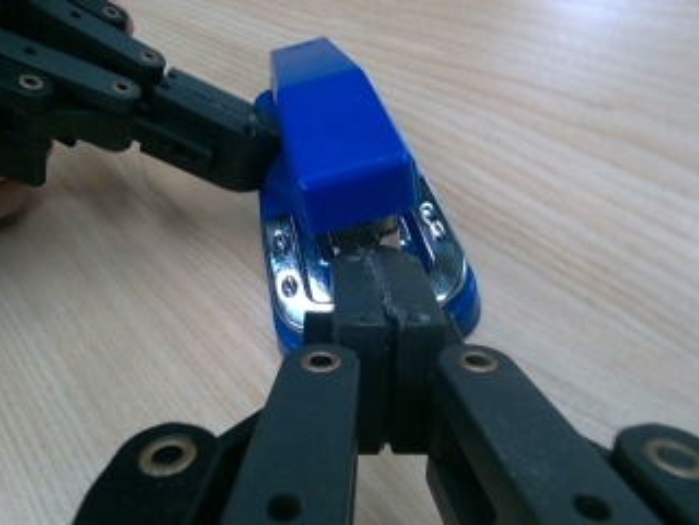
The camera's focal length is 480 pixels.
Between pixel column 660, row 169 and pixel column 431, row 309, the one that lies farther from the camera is pixel column 660, row 169.
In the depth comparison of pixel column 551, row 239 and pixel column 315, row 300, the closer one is pixel column 315, row 300.
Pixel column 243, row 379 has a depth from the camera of 13.1 cm.
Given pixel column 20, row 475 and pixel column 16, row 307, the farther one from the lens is pixel column 16, row 307.
